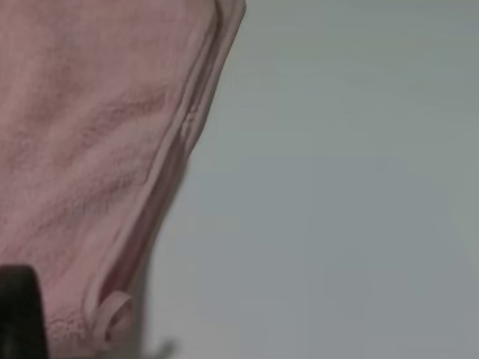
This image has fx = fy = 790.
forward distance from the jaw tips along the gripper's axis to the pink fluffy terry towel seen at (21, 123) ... 33 cm
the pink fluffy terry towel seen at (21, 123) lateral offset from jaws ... 18 cm left
